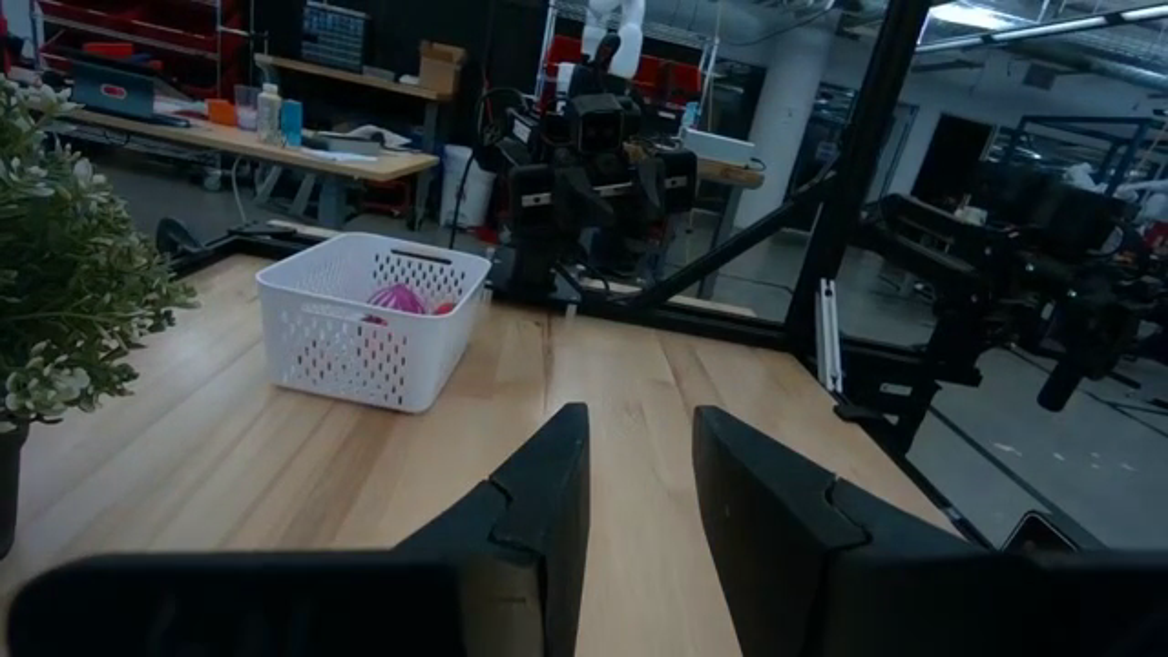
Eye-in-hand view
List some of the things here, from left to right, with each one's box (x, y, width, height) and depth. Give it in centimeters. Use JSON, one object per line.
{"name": "green potted plant", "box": [0, 78, 193, 480], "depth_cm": 22.6}
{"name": "laptop", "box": [68, 51, 122, 77], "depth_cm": 180.1}
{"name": "red object", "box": [82, 42, 53, 18], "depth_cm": 190.1}
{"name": "red object", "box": [206, 99, 31, 27], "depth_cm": 212.5}
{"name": "white plastic basket", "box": [257, 234, 234, 178], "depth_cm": 42.9}
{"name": "clear plastic bottle", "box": [257, 84, 26, 62], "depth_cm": 194.3}
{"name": "blue container", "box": [281, 100, 22, 48], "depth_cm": 197.2}
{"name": "cardboard box", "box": [420, 40, 47, 55], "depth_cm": 396.0}

